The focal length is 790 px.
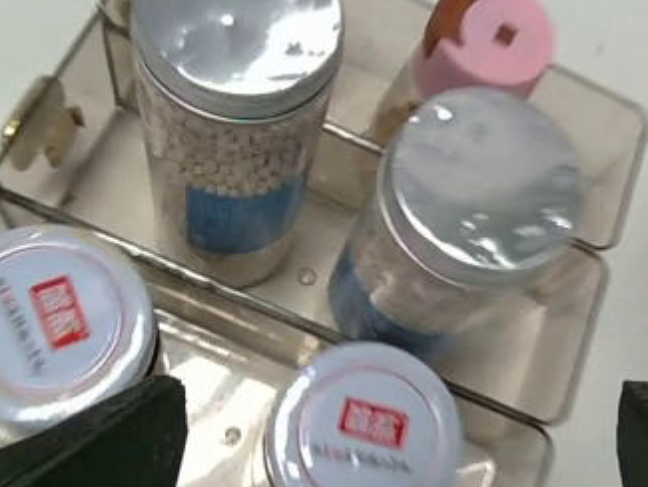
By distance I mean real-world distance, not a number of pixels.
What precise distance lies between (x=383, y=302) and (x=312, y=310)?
102mm

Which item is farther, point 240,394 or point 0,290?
point 240,394

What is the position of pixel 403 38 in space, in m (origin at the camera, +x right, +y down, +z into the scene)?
(0.041, -0.104, 0.406)

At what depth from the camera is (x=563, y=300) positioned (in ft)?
1.146

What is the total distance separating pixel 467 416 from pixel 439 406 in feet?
0.305

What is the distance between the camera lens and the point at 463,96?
22.5cm

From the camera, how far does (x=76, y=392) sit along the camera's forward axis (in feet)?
0.764

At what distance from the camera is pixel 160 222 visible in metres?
0.319

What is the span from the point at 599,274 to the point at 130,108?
22.4 centimetres

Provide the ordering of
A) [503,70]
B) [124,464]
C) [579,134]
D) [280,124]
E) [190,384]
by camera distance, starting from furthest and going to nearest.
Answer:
1. [579,134]
2. [190,384]
3. [503,70]
4. [280,124]
5. [124,464]

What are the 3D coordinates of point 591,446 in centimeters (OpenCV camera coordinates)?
(12.4, 9.4, 34.8)

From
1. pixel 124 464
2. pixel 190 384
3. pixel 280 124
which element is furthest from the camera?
pixel 190 384

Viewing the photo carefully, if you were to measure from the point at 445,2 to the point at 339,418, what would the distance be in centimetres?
15.4

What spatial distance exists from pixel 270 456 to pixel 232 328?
11.3 centimetres

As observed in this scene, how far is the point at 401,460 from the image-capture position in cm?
23.8

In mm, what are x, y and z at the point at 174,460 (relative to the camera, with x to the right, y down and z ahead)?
(-28, 40, 147)

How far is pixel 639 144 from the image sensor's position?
347 mm

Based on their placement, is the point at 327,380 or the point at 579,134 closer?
the point at 327,380

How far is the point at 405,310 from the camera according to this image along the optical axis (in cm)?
25.1

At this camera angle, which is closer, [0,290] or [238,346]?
[0,290]

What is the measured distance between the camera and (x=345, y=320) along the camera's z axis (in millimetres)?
294

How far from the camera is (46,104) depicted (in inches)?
12.64

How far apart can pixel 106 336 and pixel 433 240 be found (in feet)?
0.335
